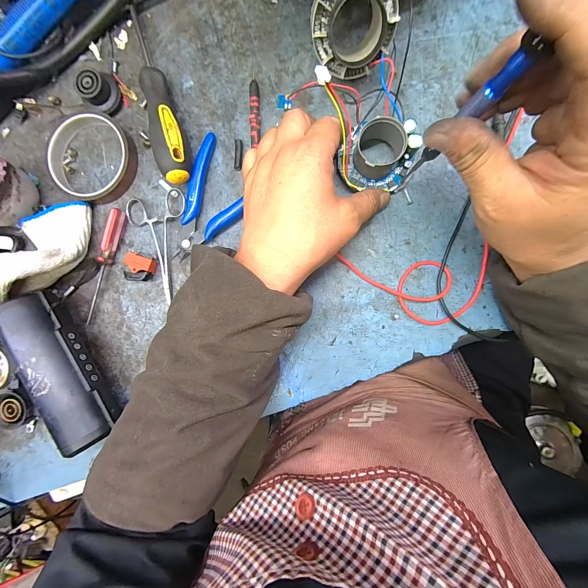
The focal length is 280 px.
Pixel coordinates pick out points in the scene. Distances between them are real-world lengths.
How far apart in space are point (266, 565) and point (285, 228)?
0.647ft

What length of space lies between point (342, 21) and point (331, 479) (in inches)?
16.27

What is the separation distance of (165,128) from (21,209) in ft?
0.56

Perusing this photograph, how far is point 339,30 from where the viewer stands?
0.27 meters

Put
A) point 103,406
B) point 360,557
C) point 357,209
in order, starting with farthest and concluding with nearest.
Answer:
point 103,406 > point 357,209 > point 360,557

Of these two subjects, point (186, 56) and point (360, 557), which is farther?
point (186, 56)

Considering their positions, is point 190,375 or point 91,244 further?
point 91,244

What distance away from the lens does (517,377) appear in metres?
0.48

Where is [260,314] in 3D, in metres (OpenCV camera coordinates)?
(-0.021, 0.013, 0.174)

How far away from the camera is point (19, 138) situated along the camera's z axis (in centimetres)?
29.8

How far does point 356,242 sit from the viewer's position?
0.27 meters

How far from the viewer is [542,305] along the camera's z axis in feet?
0.65

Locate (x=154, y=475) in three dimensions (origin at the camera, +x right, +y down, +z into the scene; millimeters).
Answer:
(-97, 127, 193)

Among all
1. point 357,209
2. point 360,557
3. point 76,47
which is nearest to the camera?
point 360,557

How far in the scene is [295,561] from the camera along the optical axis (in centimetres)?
14.8

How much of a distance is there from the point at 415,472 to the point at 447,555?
5.0 cm

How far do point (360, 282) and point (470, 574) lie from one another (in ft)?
0.66

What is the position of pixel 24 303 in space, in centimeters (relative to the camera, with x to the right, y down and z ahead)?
(-24.2, 0.9, 24.8)

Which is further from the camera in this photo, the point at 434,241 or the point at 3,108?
the point at 3,108

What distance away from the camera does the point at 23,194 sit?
269 mm

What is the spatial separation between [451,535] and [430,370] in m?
0.21

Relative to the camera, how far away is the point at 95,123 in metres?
0.29

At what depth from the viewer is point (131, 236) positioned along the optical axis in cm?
28.9
